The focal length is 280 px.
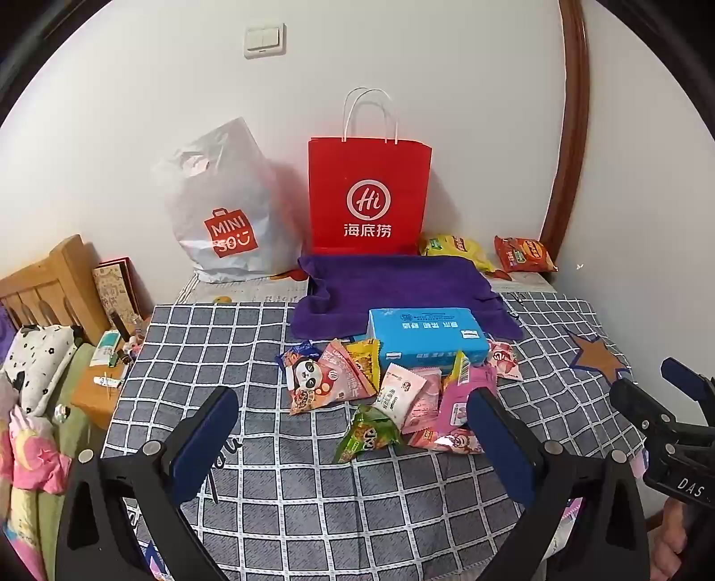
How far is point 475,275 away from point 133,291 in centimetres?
93.7

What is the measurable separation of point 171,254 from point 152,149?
301 millimetres

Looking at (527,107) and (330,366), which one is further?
(527,107)

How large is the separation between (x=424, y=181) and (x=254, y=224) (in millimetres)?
333

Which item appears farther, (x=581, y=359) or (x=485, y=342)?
(x=581, y=359)

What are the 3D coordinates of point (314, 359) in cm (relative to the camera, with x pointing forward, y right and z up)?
(34.4, -4.9, -6.2)

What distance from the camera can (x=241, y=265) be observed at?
52.1cm

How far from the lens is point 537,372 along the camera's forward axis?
0.35m

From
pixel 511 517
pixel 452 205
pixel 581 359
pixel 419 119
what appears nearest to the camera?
pixel 511 517

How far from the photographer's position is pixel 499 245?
66.6 centimetres

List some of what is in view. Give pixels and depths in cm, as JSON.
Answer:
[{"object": "checked cloth", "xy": [313, 492], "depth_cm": 22.7}, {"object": "purple towel", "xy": [393, 282], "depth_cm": 54.3}]

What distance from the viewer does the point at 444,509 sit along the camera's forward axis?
21.3cm

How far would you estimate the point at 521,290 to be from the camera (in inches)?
21.88

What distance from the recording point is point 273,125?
1.545 ft

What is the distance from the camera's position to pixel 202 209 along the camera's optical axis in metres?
0.43

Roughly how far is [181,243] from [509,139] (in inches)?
32.11

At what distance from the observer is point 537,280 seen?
60.7 centimetres

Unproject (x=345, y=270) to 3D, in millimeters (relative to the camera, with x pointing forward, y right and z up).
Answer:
(560, -15, 82)
